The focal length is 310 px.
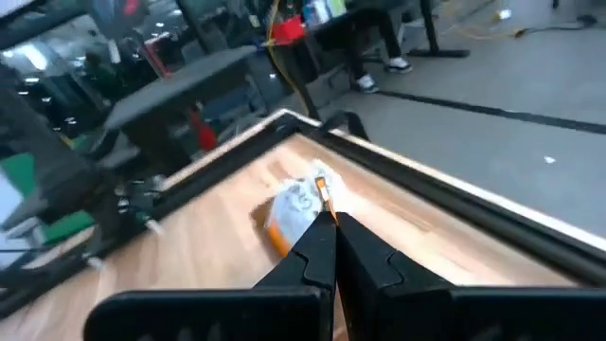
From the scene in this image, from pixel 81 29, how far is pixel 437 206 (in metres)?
3.607

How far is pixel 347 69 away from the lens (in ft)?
10.356

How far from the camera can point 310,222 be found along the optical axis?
0.263 meters

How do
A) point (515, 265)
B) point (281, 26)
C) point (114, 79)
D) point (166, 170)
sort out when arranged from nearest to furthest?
point (515, 265) → point (166, 170) → point (281, 26) → point (114, 79)

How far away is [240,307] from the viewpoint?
34 millimetres

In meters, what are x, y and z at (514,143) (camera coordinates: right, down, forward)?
(1.062, -0.143, 1.565)

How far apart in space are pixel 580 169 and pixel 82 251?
1.720m

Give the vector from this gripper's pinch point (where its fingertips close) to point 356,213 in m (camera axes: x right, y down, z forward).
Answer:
(0.044, 0.030, 0.240)

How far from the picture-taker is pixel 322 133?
507 mm

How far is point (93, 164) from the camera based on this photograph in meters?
0.492

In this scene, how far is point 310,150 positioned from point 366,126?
199.1 cm

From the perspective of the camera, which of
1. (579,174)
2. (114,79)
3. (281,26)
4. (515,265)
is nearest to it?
(515,265)

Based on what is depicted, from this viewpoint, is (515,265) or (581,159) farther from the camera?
(581,159)

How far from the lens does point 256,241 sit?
0.385 m

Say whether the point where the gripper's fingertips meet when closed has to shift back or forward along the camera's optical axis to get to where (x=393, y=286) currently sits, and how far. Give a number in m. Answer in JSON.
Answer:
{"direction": "back", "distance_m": 0.052}

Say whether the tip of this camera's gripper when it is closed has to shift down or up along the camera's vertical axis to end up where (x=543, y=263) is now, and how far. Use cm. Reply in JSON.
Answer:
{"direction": "down", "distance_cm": 4.8}

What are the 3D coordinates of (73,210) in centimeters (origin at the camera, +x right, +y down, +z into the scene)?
(-37.1, 6.2, 47.7)

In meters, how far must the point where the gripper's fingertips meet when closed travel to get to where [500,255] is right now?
0.195

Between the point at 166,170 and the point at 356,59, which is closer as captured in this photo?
the point at 166,170

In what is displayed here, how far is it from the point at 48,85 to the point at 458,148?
11.667ft

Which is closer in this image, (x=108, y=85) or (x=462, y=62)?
(x=462, y=62)

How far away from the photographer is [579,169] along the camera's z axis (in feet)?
4.203

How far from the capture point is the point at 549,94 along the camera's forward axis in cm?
177.3

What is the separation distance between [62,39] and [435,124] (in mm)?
3325

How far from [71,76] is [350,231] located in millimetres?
3744

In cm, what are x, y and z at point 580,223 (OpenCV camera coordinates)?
(97.8, 18.6, 108.8)

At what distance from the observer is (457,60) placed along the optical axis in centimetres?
273.1
